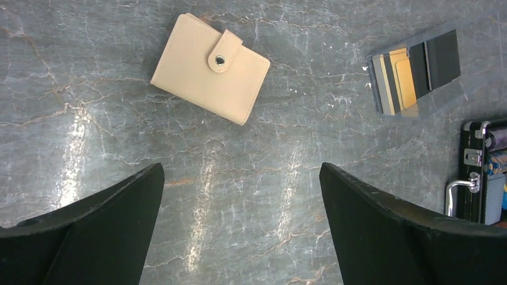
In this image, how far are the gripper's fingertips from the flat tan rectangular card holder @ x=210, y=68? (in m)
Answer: About 0.150 m.
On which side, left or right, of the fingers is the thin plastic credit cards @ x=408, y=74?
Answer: Right.
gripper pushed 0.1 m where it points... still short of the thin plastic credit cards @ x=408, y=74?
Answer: Yes.
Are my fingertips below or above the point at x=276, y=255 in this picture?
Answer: Above.
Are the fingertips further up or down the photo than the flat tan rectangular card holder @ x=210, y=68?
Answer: Down.
